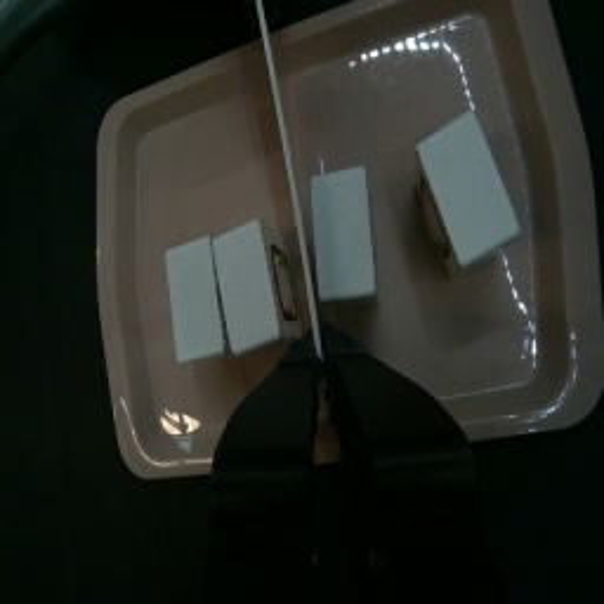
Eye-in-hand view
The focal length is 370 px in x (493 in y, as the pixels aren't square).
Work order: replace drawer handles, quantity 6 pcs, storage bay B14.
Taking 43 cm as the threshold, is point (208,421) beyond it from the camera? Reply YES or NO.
NO.
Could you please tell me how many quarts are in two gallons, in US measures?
8 quarts
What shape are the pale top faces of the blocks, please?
The pale top faces are roughly rectangular.
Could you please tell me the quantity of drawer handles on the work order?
6 pcs
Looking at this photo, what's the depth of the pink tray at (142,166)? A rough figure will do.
About 20 cm.
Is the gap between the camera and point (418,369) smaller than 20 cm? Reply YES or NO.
YES.
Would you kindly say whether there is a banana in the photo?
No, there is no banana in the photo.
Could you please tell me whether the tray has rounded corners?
Yes, the tray's corners are rounded.
